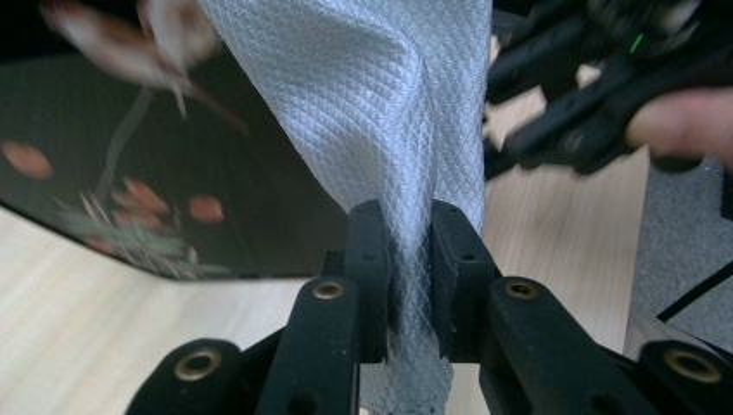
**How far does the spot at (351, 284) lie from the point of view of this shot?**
Roughly 6.3cm from the viewpoint.

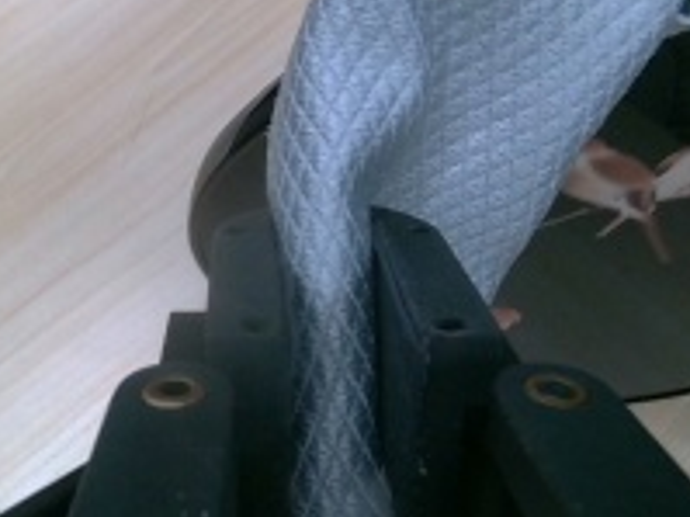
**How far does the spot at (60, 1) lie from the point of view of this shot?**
Roughly 35.9cm from the viewpoint.

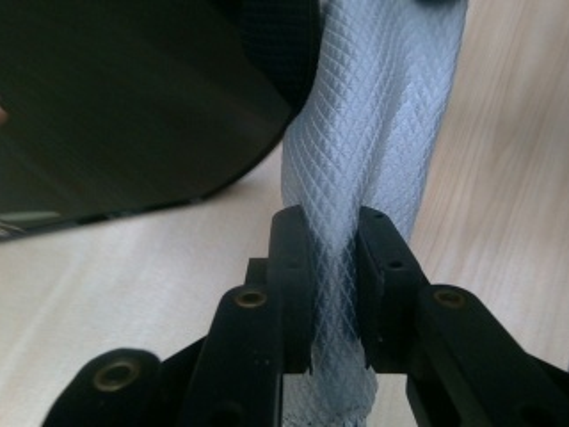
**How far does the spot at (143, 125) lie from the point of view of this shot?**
Roughly 12.3cm from the viewpoint.

